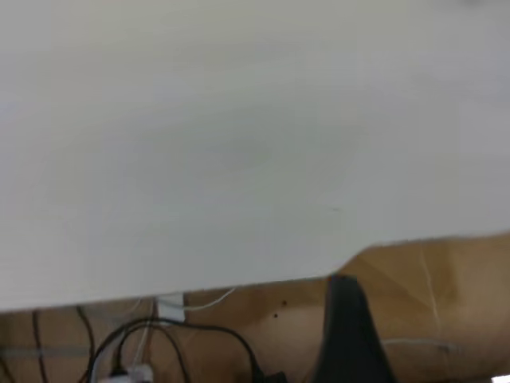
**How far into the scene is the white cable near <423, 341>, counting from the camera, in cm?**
125.7

